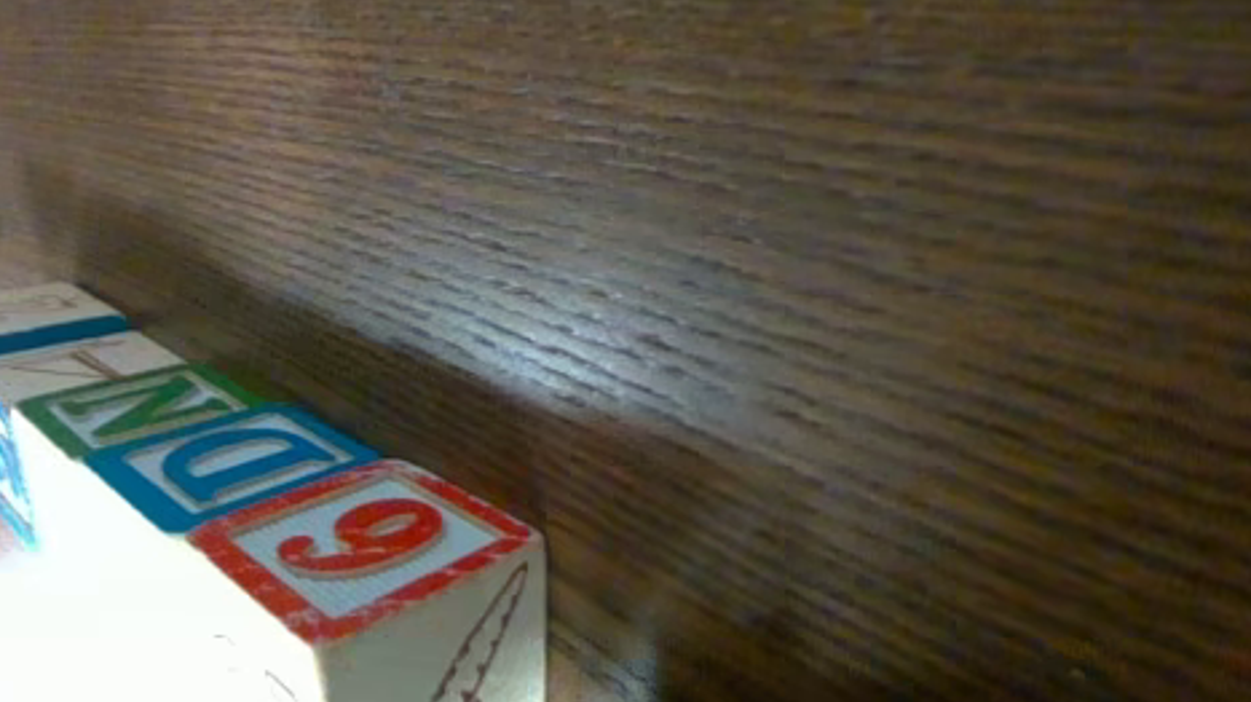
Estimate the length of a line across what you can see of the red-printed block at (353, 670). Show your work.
Actual size ~ 3.5 cm
Edges: (234, 701), (545, 621)
Apparent size = sqrt((545 - 234)**2 + (701 - 621)**2) = 321 px
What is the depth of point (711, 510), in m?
0.08
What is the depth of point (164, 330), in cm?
16.3
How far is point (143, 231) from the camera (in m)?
0.16
